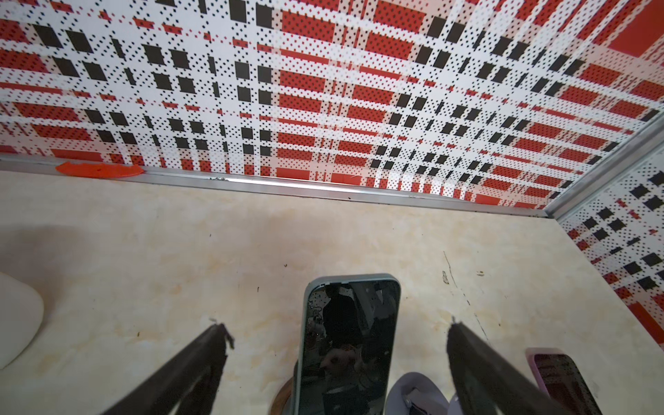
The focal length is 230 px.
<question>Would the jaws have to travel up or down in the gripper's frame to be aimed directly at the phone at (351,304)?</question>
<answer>Down</answer>
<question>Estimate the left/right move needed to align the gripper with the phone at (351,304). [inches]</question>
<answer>Right by 0.4in</answer>
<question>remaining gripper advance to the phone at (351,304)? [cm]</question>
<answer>4.9cm</answer>
